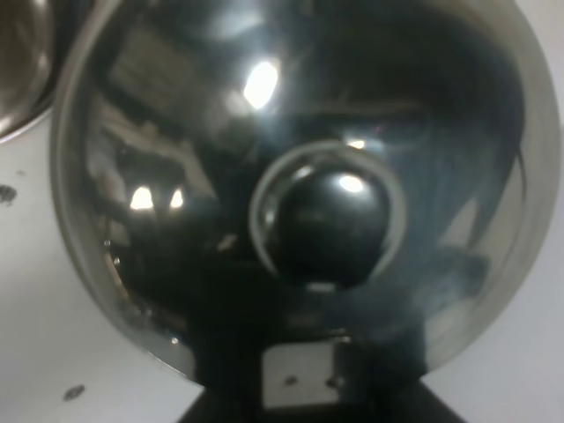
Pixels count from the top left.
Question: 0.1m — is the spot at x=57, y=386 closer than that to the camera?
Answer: no

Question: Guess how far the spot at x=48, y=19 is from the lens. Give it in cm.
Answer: 15cm

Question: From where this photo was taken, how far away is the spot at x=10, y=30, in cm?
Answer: 15cm

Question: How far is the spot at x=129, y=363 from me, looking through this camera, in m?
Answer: 0.26m

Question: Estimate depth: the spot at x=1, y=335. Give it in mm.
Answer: 211mm

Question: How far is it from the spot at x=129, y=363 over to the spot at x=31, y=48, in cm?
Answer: 16cm

